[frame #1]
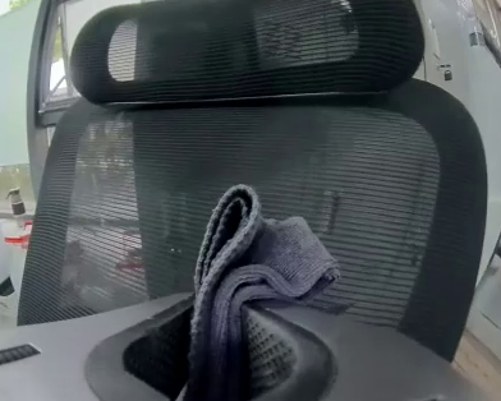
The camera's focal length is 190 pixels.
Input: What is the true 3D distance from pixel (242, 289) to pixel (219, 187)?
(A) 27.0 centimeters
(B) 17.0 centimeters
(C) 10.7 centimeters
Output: (C)
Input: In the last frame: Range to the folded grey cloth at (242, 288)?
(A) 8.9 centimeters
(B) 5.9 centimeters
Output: (A)
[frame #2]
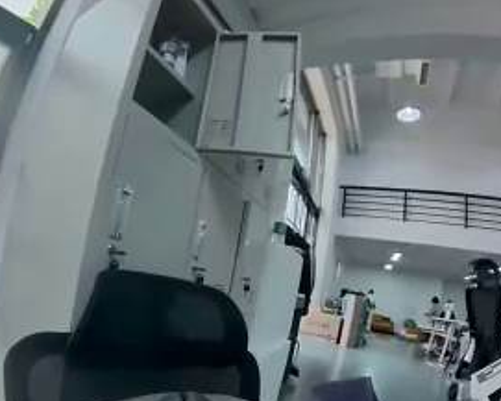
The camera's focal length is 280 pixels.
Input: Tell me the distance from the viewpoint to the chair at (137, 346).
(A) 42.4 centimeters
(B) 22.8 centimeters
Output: (A)
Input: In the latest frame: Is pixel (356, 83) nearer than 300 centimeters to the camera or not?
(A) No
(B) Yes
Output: (A)
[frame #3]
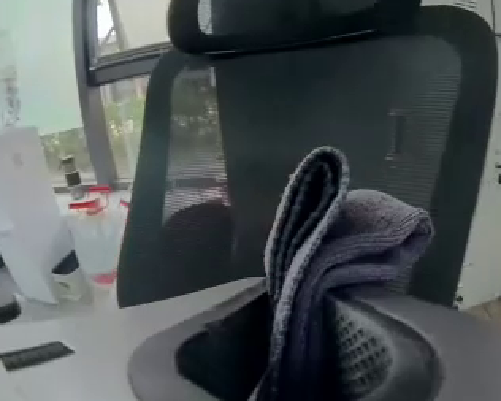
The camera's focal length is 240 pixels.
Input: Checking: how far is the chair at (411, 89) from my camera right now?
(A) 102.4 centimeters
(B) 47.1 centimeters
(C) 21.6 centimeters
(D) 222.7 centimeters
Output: (C)
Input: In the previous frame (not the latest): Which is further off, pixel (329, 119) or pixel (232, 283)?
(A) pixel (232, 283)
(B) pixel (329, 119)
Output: (B)
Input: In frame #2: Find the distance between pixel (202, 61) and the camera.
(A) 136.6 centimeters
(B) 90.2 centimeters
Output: (B)
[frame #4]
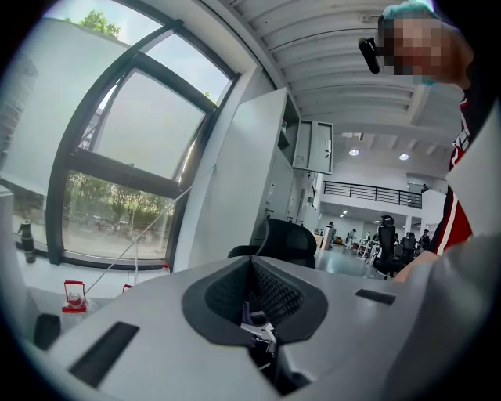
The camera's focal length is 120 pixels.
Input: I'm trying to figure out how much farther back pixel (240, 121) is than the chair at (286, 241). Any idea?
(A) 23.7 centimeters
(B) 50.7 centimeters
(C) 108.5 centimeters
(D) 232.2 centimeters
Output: (A)
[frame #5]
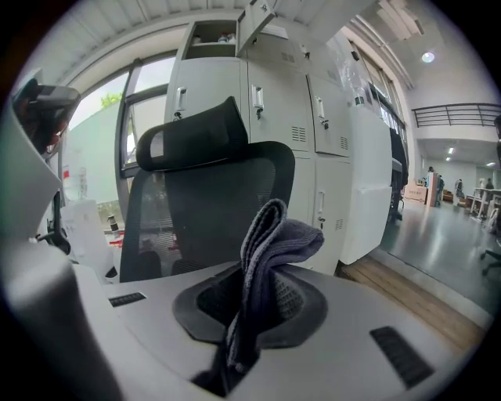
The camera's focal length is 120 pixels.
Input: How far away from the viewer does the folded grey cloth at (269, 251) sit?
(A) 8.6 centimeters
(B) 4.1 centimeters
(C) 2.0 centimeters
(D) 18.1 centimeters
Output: (A)
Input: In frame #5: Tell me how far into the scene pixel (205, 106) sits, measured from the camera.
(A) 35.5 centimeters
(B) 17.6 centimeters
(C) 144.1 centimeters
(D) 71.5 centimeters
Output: (A)
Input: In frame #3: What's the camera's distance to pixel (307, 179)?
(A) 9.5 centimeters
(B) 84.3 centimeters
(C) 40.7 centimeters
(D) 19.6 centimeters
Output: (A)
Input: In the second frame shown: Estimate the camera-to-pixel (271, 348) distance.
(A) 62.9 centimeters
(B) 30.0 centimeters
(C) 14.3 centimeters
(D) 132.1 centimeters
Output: (D)
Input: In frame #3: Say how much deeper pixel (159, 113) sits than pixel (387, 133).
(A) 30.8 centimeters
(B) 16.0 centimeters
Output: (B)
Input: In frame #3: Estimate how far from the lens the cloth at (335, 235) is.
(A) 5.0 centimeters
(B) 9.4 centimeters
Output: (B)
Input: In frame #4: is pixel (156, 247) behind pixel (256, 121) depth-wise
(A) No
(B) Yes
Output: (B)
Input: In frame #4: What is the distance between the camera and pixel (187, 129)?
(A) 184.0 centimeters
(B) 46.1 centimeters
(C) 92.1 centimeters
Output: (C)
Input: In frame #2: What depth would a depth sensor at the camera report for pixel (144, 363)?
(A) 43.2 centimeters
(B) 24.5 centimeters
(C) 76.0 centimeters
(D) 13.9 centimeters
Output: (A)
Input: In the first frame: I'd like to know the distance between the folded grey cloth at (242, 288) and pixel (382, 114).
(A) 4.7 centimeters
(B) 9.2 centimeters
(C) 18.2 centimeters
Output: (C)
